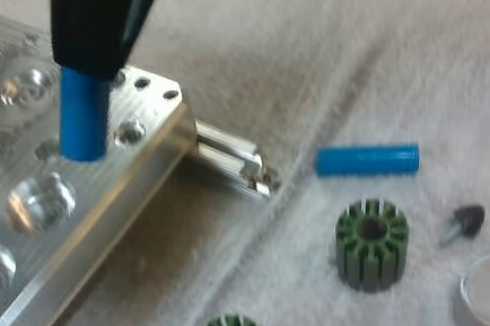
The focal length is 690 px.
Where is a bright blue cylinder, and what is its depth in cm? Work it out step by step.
Location: (358, 159)
Edge pixels: (316, 162), (418, 158)
Apparent span = sqrt((418 - 316)**2 + (162 - 158)**2) = 102 px
Real span ~ 6.4 cm
Depth = focal length * real span / apparent span = 690 * 6.4 / 102 = 43.3 cm
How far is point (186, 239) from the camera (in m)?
0.436
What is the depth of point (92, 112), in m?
0.239
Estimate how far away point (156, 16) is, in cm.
54.8
